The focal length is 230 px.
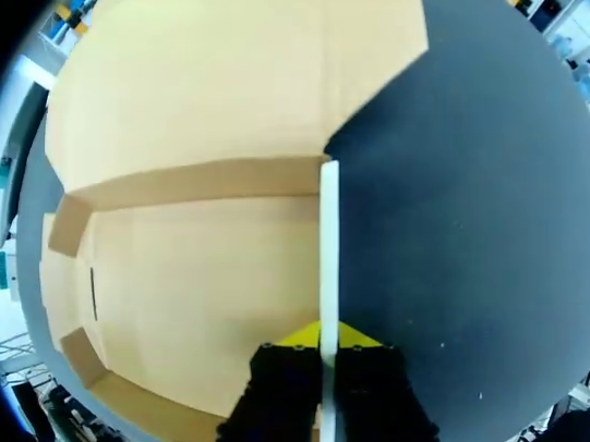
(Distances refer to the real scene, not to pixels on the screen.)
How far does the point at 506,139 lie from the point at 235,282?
0.651 ft

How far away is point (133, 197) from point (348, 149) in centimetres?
12.3

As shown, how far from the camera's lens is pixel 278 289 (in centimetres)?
10.7

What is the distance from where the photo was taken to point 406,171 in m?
0.11

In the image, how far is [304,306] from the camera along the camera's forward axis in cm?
10.4

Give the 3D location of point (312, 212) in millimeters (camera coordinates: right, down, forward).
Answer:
(8, -4, 107)

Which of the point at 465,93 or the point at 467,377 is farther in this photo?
the point at 465,93

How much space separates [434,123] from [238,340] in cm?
16.7

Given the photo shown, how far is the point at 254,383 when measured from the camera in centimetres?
5.7

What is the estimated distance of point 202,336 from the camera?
109 millimetres

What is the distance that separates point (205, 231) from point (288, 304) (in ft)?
0.19

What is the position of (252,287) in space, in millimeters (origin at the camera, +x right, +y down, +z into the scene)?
(-22, 33, 108)

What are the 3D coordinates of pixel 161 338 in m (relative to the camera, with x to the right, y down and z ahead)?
(-0.087, 0.070, 0.112)

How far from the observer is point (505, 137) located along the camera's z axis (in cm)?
10.1

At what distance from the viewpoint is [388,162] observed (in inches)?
4.32

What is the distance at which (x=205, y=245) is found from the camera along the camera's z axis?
0.372 feet

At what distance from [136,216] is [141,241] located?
0.054 ft

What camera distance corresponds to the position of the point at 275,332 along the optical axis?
10.4 cm

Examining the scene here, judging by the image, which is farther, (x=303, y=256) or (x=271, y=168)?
(x=303, y=256)

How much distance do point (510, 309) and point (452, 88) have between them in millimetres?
156
